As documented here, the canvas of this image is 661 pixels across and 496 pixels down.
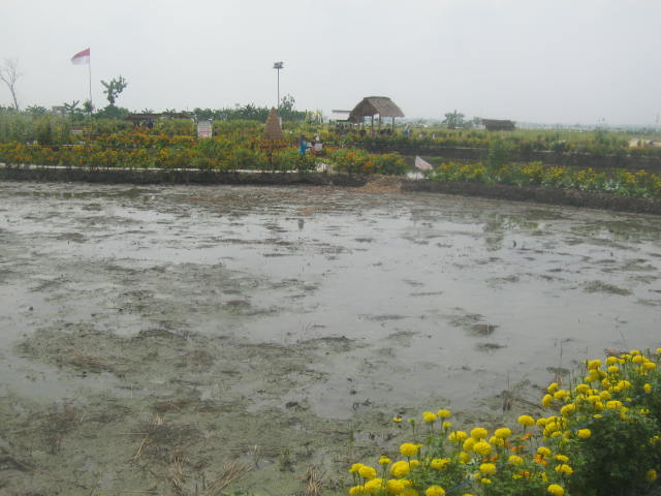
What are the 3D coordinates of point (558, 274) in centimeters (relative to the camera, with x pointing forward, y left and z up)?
(768, -307, -36)

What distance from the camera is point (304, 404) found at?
408 centimetres

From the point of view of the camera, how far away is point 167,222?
10562mm

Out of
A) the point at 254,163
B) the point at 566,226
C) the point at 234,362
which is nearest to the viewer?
the point at 234,362

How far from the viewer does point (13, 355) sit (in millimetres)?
4750

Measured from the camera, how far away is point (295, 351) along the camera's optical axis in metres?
4.99

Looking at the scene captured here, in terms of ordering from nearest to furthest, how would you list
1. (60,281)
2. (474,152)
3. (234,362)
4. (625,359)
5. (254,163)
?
(625,359)
(234,362)
(60,281)
(254,163)
(474,152)

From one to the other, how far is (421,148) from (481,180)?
12.2 m

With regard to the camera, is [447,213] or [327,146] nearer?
[447,213]

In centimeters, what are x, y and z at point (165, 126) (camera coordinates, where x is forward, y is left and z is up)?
(3033, 877, 646)

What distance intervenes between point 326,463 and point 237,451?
560 mm

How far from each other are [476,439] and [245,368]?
2450 millimetres

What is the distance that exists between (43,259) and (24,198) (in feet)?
20.7

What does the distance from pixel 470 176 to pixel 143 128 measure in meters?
18.8

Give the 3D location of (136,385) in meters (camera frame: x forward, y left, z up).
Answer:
(4.29, 1.46, -1.04)

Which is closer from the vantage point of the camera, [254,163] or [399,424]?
[399,424]

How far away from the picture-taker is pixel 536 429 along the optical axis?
389cm

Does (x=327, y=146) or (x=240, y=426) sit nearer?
(x=240, y=426)

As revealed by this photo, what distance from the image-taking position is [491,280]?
733 cm

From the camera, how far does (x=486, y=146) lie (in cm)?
2556

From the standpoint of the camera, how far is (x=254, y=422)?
3.82 meters

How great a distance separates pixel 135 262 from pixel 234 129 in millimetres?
21985

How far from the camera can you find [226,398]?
414cm
